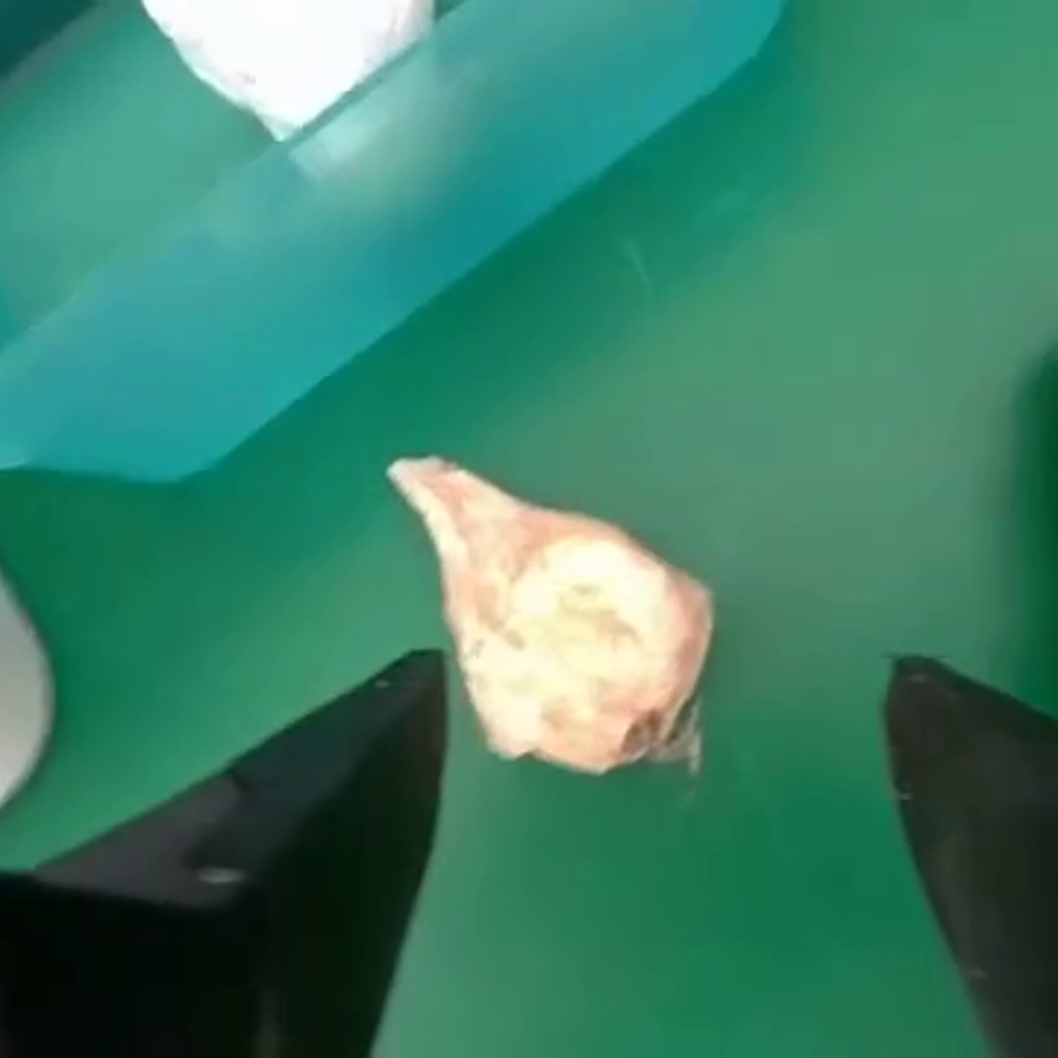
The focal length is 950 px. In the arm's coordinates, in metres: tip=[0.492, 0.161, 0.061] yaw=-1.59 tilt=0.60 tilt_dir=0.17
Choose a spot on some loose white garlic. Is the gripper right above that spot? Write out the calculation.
Loose white garlic: at (562, 624)
Going straight down, the gripper lands at: (651, 716)
Gap right in the image ≈ -0.012 m
Gap up in the image ≈ 0.013 m
Image right, in the arm's axes = (cos(yaw), sin(yaw)) = (cos(-1.59), sin(-1.59)) = (-0.019, -1.000)
Image up, in the arm's axes = (-sin(yaw), cos(yaw)) = (1.000, -0.019)
Move = gap right × image right + gap up × image up = -0.012 × (-0.019, -1.000) + 0.013 × (1.000, -0.019) = (0.013, 0.012) m
Goal = tip + move = (0.492, 0.161) + (0.013, 0.012) = (0.505, 0.173) m
Length of the move = √(0.013² + 0.012²) = 0.018 m
Lined up (within 0.02 m)? 0.018 < 0.02, so yes
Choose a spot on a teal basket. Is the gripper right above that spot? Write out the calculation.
Teal basket: at (312, 265)
Going straight down, the gripper lands at: (651, 716)
Gap right in the image ≈ -0.052 m
Gap up in the image ≈ 0.072 m
Image right, in the arm's axes = (cos(yaw), sin(yaw)) = (cos(-1.59), sin(-1.59)) = (-0.019, -1.000)
Image up, in the arm's axes = (-sin(yaw), cos(yaw)) = (1.000, -0.019)
Move = gap right × image right + gap up × image up = -0.052 × (-0.019, -1.000) + 0.072 × (1.000, -0.019) = (0.073, 0.051) m
Goal = tip + move = (0.492, 0.161) + (0.073, 0.051) = (0.565, 0.212) m
Length of the move = √(0.073² + 0.051²) = 0.089 m
Lined up (within 0.02 m)? 0.089 ≥ 0.02, so no
